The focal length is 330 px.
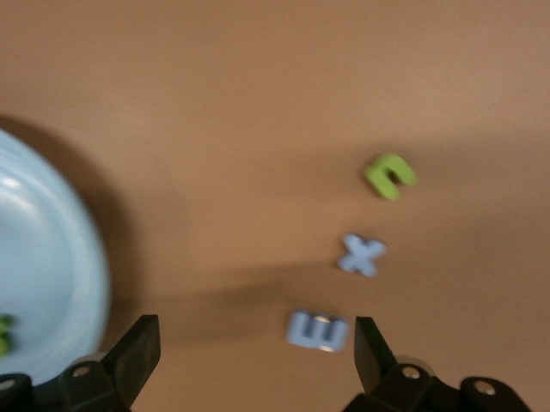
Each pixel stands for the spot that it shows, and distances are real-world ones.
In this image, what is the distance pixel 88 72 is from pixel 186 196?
0.309ft

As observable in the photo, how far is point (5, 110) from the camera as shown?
202 mm

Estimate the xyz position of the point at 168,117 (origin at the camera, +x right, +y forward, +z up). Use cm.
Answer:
(-6.8, 20.5, 5.7)

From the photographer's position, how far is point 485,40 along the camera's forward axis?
20.4 cm

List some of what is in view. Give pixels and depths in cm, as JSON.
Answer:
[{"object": "blue letter", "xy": [316, 330], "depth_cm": 22.5}]

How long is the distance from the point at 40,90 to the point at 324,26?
17.6cm

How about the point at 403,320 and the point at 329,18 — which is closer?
the point at 329,18

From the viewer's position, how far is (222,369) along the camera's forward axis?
234 mm

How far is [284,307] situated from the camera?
8.97 inches

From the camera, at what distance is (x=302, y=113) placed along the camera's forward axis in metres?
0.208

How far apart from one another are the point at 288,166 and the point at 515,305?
0.619 ft

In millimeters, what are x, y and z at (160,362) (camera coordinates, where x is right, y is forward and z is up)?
(-82, 231, -107)

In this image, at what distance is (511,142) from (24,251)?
1.054 ft

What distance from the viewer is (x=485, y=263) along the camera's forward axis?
0.747 ft

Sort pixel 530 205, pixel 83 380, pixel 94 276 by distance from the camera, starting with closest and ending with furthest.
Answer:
pixel 83 380, pixel 94 276, pixel 530 205

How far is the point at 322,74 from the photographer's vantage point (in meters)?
0.204

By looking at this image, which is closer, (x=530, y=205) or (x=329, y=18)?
(x=329, y=18)

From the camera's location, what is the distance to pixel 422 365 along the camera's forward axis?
0.107 meters
